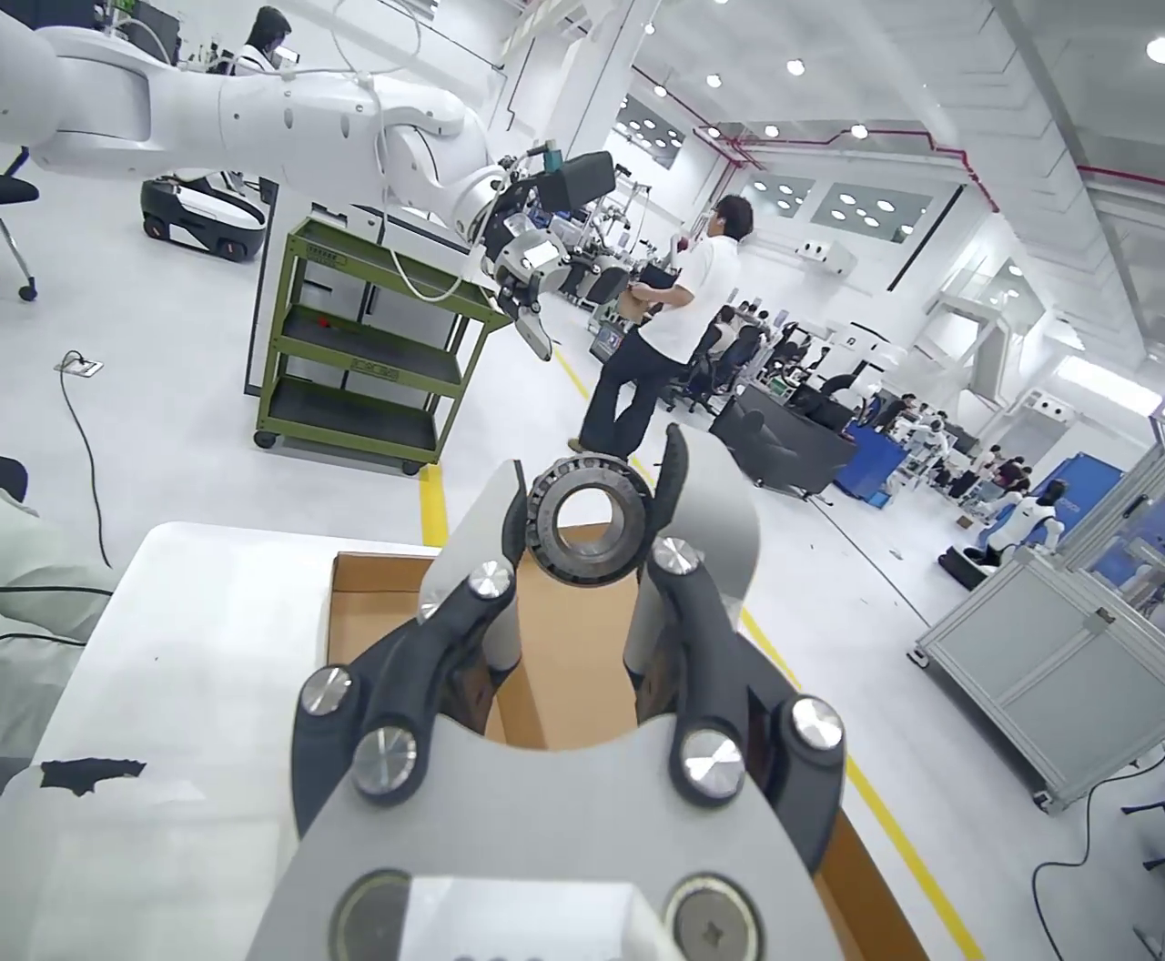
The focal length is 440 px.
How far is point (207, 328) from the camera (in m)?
1.962
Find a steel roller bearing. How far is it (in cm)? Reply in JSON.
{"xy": [601, 561], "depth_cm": 12.0}
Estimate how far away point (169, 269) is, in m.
2.228
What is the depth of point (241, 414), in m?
1.617
